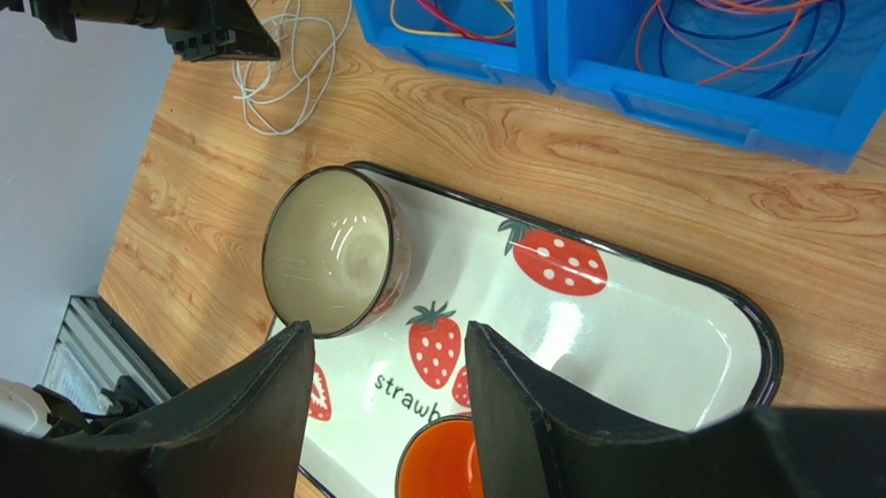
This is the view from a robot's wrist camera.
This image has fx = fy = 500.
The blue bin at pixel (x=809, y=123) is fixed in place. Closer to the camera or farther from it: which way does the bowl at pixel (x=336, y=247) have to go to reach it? Closer
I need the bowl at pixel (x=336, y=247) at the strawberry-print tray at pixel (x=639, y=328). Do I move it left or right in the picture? Right
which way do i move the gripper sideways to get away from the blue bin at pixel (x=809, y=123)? Left
